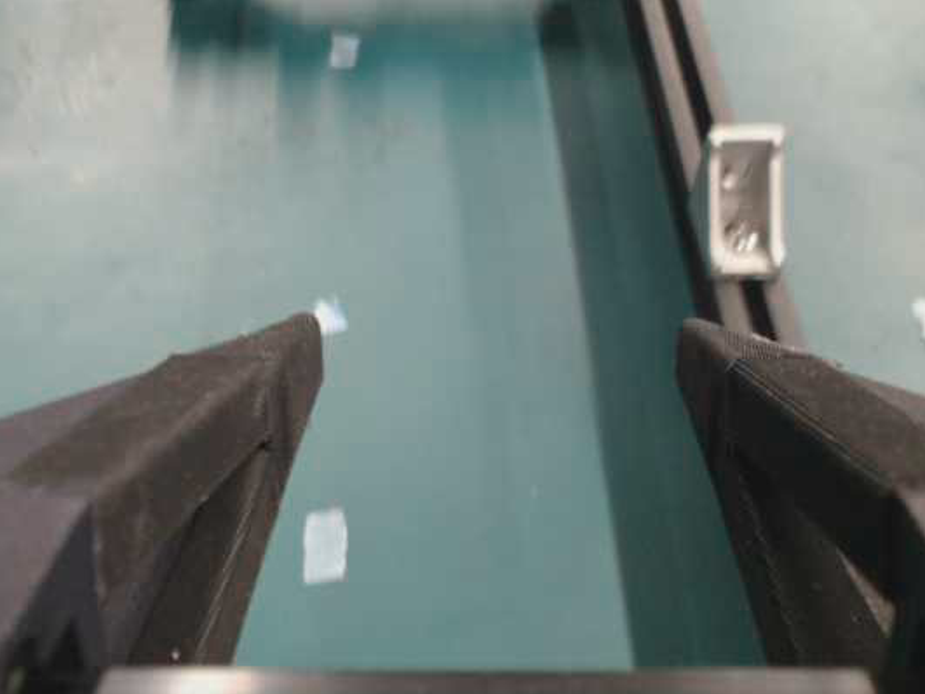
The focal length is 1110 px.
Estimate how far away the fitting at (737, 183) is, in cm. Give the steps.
Actual span: about 3.9 cm
Opposite edges: (737, 124), (737, 278)
Span in the image = 278 - 124 = 154 px
Depth = focal length * actual span / span in the image = 1110 * 3.9 / 154 = 28.1 cm
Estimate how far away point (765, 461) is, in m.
0.12
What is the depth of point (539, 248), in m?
0.34
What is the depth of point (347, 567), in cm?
26.6
